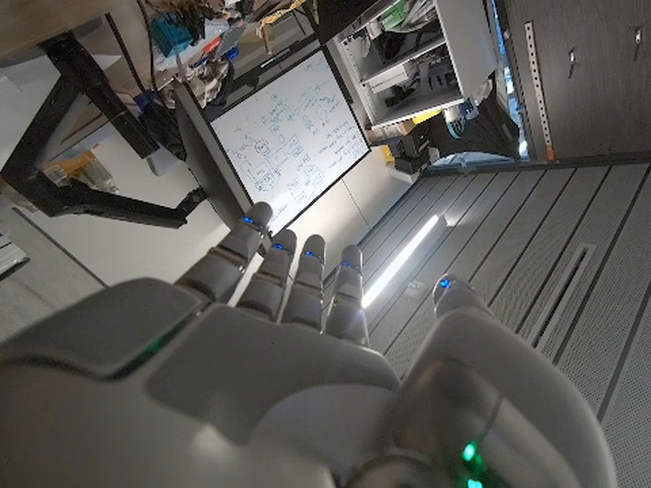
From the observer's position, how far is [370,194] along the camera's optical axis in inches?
113.10

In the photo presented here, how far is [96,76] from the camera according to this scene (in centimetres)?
51.8

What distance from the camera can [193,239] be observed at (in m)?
2.30

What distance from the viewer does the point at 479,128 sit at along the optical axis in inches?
89.66

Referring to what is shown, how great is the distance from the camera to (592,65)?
1722 mm

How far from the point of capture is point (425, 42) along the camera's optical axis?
2.14 meters

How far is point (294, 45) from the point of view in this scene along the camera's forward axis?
82.91 inches

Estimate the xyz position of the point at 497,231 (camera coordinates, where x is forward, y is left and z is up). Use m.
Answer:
(1.975, -1.208, 0.084)

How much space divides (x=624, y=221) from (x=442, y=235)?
107.9cm

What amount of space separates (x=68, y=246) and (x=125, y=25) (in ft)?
5.95

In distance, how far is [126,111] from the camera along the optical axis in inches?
21.18

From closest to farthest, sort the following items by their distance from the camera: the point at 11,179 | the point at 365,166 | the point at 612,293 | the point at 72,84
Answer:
1. the point at 72,84
2. the point at 11,179
3. the point at 612,293
4. the point at 365,166

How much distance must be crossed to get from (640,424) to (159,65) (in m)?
1.87

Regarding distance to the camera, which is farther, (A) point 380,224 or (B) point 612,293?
(A) point 380,224

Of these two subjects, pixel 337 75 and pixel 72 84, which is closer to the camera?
pixel 72 84

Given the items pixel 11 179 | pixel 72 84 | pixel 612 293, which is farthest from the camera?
pixel 612 293

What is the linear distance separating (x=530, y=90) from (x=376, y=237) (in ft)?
5.23

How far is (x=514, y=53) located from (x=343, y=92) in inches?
49.21

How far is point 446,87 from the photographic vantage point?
84.58 inches

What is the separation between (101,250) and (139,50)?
1.69m

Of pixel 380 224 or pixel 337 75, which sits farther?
pixel 380 224

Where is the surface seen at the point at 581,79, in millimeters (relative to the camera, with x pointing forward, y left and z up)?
(1799, -1678, 1000)

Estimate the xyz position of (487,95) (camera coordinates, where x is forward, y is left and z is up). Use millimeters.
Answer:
(2055, -1172, 987)
